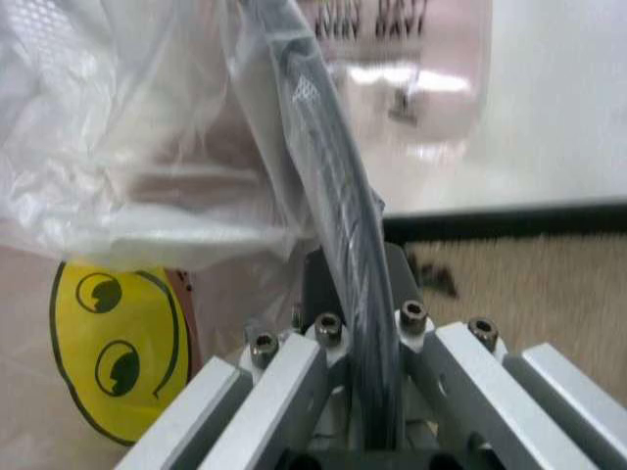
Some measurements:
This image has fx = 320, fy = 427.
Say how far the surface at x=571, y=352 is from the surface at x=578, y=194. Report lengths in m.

0.16 m.

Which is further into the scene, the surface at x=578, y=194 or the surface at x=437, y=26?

The surface at x=578, y=194.

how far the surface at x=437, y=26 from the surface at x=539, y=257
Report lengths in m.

0.33 m.

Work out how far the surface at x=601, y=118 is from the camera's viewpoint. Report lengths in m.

0.38 m.

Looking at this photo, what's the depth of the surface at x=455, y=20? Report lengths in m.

0.28 m.

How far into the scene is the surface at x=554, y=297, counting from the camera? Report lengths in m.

0.44 m.

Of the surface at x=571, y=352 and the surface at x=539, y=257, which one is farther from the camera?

The surface at x=539, y=257.

